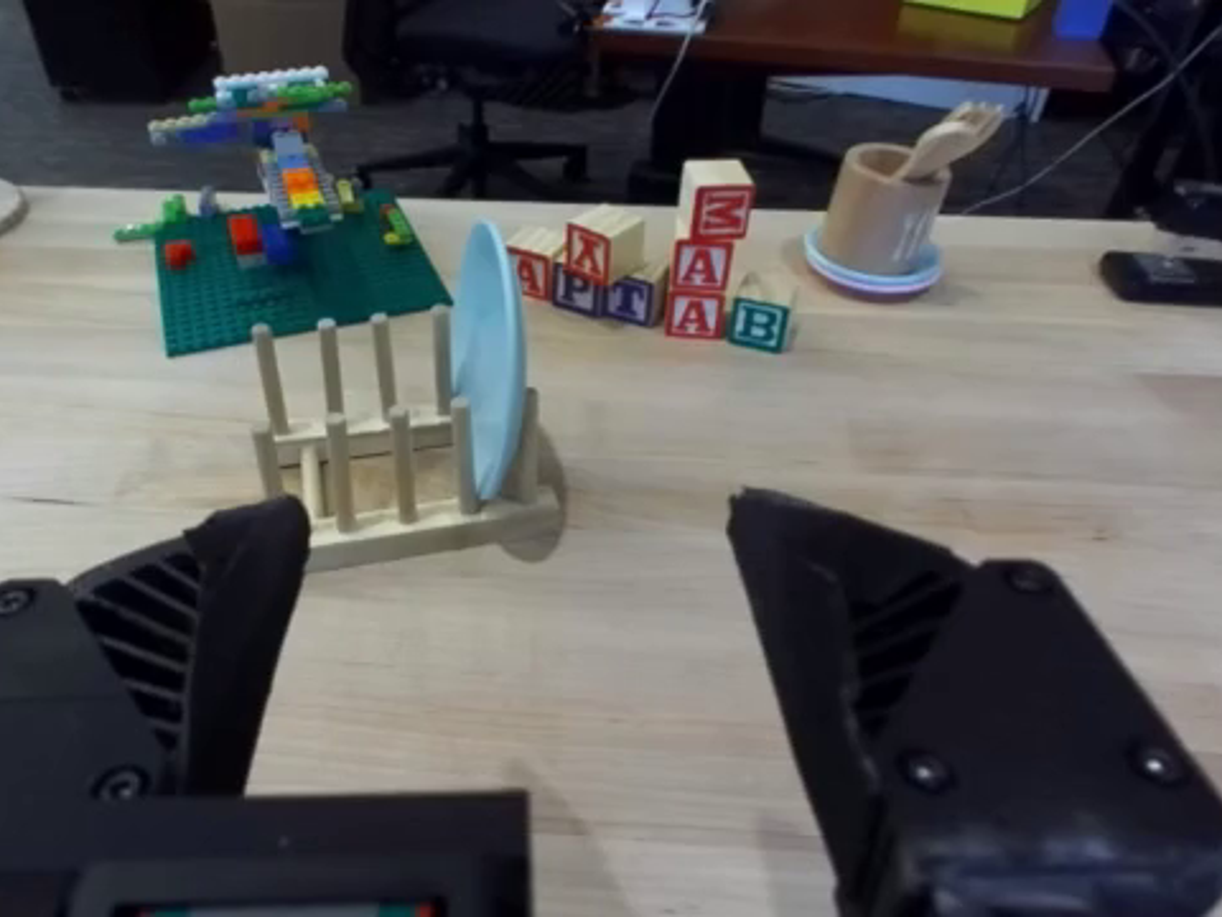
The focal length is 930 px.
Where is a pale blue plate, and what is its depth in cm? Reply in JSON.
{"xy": [487, 317], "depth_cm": 36.3}
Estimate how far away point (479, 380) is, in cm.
38.2
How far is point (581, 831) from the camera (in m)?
0.296
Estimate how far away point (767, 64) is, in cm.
127.0
